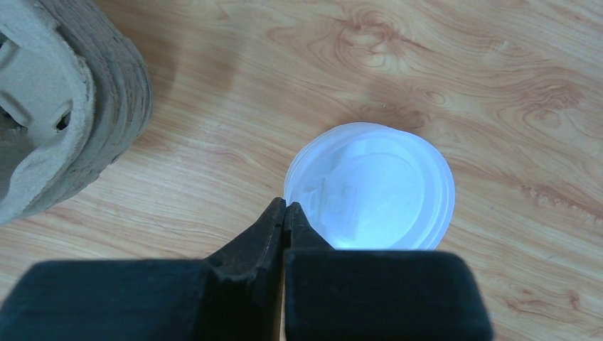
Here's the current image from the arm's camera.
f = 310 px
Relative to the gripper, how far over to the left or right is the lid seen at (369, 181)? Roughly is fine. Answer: Right 45 mm.
